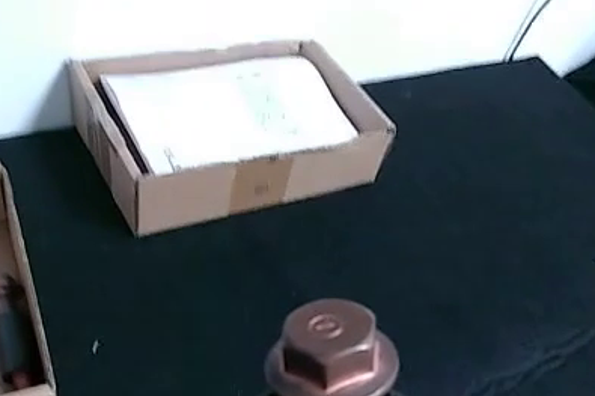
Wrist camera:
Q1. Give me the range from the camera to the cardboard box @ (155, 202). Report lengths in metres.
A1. About 0.402 m

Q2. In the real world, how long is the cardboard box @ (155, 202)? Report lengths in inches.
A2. About 7.7 in

